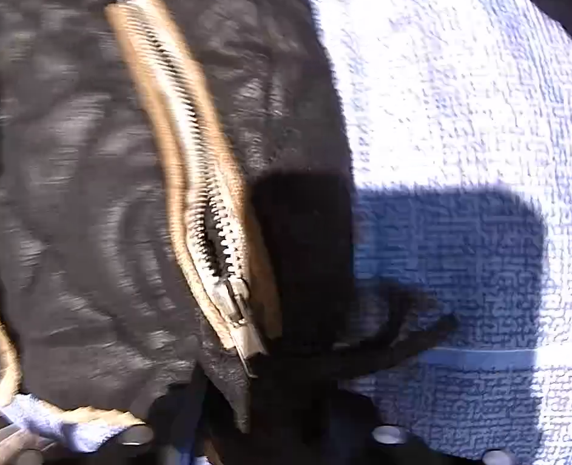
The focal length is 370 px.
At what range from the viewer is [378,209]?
116mm

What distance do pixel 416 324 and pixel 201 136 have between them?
87 millimetres

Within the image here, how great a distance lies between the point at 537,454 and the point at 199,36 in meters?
0.18

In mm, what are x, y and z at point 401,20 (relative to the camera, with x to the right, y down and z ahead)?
(40, -72, 107)

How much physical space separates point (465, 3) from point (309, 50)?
60 millimetres

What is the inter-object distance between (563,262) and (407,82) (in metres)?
0.08

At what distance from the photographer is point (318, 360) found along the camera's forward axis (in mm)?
97

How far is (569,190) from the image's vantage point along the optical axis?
97mm

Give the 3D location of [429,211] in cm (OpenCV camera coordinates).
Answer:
(4.5, -0.7, 11.1)

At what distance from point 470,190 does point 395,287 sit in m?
0.04

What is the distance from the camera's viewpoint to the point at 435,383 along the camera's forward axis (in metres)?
0.11

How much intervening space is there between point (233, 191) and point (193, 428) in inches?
2.34

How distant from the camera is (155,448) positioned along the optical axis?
6.7cm

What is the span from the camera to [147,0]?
0.301 feet

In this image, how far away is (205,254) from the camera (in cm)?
9.5

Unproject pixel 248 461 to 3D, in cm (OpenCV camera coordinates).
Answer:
(-1.0, 6.4, 9.0)

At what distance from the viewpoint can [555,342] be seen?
9.9 centimetres

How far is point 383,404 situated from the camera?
4.63 inches
